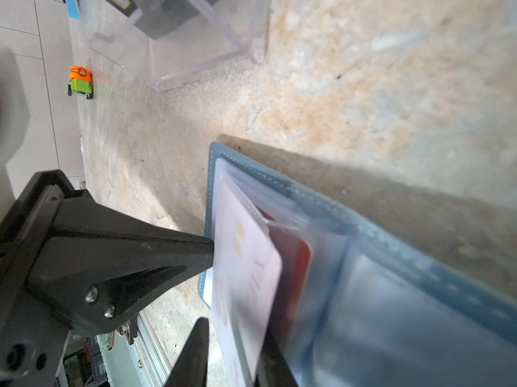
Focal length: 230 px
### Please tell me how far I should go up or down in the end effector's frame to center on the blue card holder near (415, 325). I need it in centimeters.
3.6 cm up.

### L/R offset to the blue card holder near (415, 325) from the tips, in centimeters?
4.9 cm to the right.

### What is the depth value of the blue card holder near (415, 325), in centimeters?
5.7 cm.

